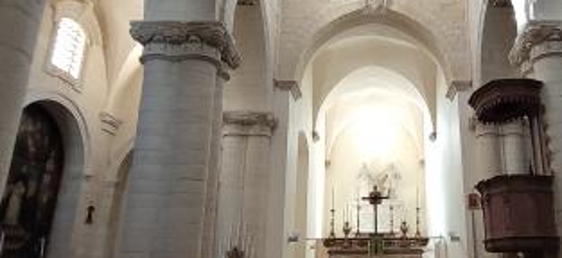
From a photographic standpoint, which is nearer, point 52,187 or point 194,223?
point 194,223

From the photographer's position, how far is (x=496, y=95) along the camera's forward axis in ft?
24.5

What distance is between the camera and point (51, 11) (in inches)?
461

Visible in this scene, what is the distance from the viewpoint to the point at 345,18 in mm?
13593

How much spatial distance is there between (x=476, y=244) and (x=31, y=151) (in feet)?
31.3

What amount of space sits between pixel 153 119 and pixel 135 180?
2.60 ft

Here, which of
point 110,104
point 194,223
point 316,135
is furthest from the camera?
point 316,135

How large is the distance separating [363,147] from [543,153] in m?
18.8

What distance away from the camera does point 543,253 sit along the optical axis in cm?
707

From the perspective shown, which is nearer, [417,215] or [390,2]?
[390,2]

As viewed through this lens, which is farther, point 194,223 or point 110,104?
point 110,104

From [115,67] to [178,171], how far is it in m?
7.33

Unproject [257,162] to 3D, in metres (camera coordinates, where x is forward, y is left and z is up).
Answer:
(11.89, 0.45, -0.73)

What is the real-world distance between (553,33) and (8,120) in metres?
6.37

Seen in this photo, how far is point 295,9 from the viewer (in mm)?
13790

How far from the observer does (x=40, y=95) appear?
37.8 ft

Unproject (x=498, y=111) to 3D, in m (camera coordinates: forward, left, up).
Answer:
(7.95, -3.45, 0.27)

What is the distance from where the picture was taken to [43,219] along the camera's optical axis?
12286 mm

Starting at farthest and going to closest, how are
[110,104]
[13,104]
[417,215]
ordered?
1. [417,215]
2. [110,104]
3. [13,104]

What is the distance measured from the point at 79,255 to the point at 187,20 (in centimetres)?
755

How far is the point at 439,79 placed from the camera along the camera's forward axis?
16327 millimetres

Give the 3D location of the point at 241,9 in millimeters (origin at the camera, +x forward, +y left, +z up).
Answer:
(11413, 765, 2501)

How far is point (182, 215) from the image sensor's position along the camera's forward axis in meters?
6.83
